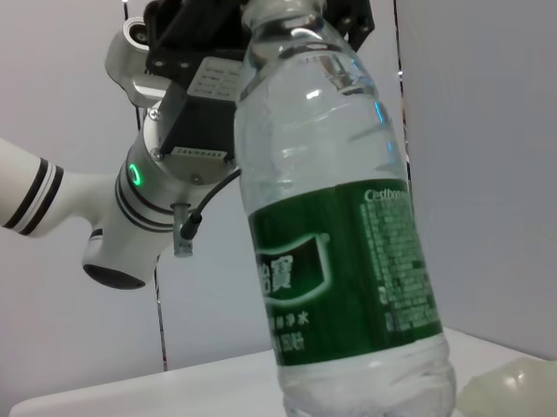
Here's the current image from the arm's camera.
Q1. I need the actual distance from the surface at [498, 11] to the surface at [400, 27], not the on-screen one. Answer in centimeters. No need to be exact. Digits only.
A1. 22

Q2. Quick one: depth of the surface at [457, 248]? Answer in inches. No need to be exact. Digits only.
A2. 32

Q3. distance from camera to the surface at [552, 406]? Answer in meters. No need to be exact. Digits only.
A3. 0.47

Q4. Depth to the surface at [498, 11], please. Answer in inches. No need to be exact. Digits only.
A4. 27

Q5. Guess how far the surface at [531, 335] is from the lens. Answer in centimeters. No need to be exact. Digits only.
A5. 70

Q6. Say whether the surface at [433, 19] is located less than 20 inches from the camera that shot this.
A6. no

